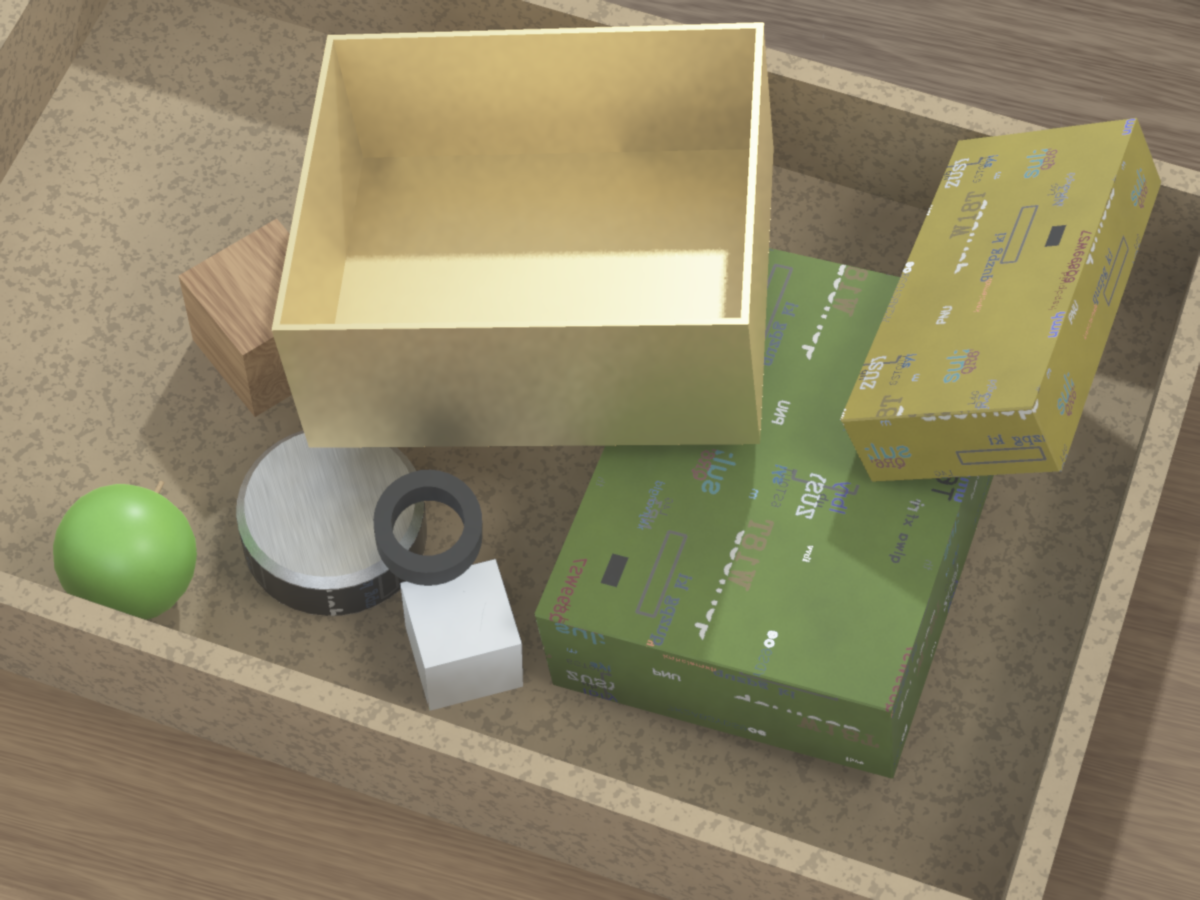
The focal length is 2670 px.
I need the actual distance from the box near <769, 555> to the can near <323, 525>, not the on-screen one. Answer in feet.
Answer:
0.7 feet
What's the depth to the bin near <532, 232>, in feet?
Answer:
4.1 feet
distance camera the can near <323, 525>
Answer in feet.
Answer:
3.9 feet
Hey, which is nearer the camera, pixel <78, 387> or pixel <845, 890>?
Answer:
Pixel <845, 890>
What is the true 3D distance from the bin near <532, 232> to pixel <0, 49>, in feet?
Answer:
0.9 feet
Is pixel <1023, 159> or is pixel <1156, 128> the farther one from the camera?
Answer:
Pixel <1156, 128>
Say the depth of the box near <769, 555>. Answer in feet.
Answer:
3.8 feet
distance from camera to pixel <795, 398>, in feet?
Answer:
3.9 feet
